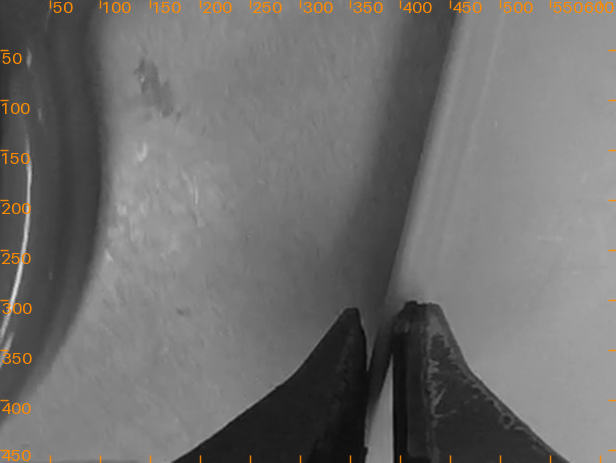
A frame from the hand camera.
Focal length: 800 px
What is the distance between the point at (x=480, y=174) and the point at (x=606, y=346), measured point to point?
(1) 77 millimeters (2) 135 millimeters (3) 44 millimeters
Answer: 3
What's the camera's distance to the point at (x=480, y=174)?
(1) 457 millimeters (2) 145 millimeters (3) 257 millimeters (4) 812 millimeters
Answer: 2
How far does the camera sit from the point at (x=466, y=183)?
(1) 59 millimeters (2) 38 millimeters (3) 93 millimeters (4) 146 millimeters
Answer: 4
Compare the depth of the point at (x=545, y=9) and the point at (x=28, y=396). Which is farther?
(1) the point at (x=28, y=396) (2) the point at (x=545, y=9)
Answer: 1
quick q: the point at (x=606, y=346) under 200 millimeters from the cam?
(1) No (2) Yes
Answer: 2
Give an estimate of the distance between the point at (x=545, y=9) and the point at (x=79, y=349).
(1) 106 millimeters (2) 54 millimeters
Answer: 1
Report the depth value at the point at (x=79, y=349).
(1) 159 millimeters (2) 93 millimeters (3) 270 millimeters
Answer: 1
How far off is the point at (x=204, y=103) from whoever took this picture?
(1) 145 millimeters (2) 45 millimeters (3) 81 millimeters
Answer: 1
